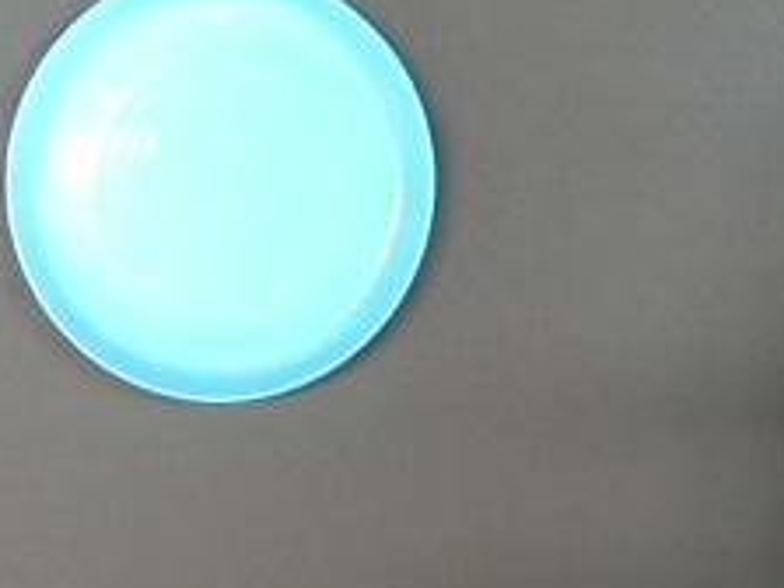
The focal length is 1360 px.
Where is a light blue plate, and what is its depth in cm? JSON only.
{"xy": [222, 148], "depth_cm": 59.2}
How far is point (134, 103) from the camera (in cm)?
58.9
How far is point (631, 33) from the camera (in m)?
0.581
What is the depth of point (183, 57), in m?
0.585
